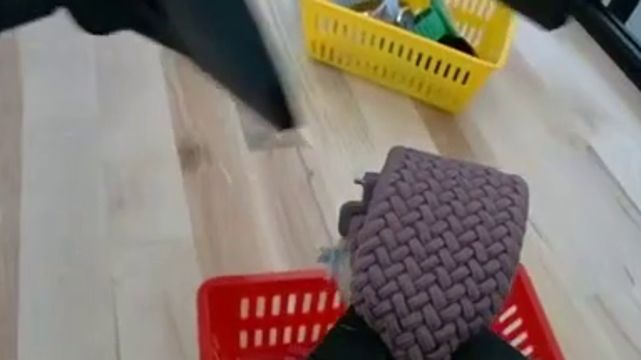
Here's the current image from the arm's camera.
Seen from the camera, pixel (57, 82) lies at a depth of 37.1 cm.
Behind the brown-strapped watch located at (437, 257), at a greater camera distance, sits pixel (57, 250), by 20.5 cm.
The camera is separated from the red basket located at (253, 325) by 24.9 cm.
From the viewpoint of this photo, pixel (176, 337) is 26.7 cm away.
